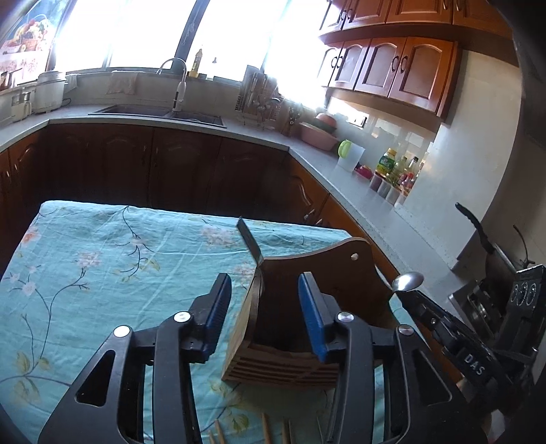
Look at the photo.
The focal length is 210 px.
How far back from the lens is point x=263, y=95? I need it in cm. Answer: 119.8
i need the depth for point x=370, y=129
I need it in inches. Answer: 47.1
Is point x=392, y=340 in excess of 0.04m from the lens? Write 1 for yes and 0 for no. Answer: 1
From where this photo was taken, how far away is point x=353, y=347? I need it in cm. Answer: 6.1
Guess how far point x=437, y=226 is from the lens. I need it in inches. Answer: 22.9
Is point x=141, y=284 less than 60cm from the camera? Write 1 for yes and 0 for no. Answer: 1
